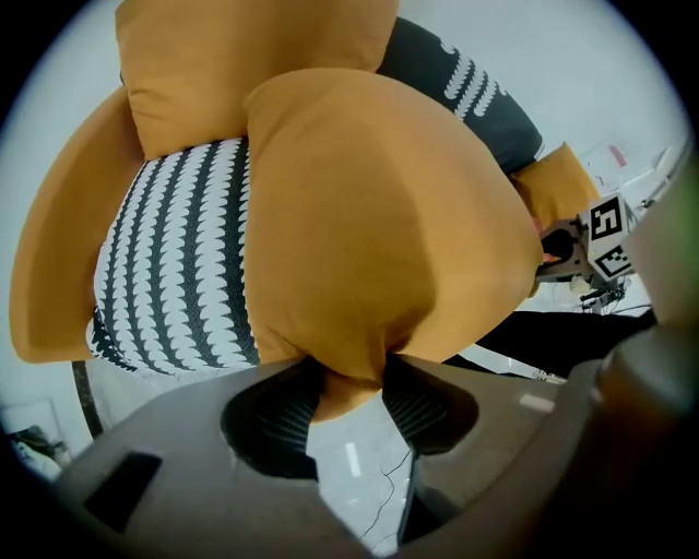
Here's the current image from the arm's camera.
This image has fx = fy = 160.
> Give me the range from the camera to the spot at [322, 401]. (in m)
Roughly 0.085 m from the viewpoint.
